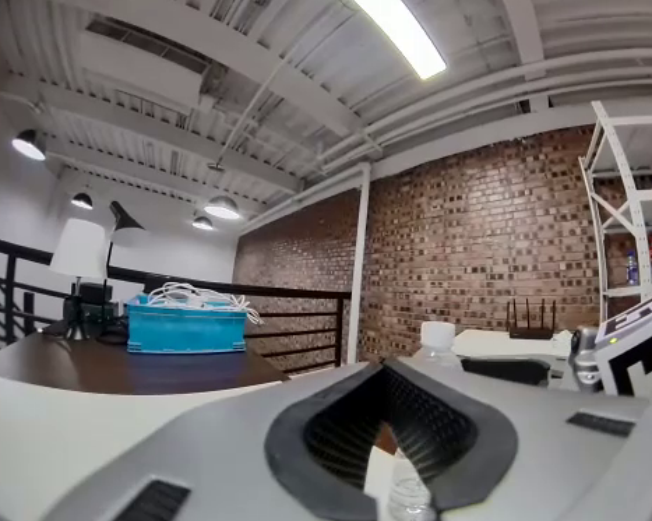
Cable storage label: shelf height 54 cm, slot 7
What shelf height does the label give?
The label gives a shelf height of 54 cm.
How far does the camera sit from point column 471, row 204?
1.45 m
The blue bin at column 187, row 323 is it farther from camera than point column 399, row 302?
Nope
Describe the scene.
This is an indoor space with a brick wall, a white beamed ceiling and several hanging lights. A blue container of white cables sits on a dark tabletop beside lamps, in front of a dark railing. A grey gripper with black fingers fills the foreground, and a white metal shelf stands on the right.
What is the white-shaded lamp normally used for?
It is normally used to light up a desk or room.
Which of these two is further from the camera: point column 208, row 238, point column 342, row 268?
Point column 208, row 238
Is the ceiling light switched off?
No, it's on.
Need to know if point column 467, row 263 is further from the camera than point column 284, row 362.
Nope
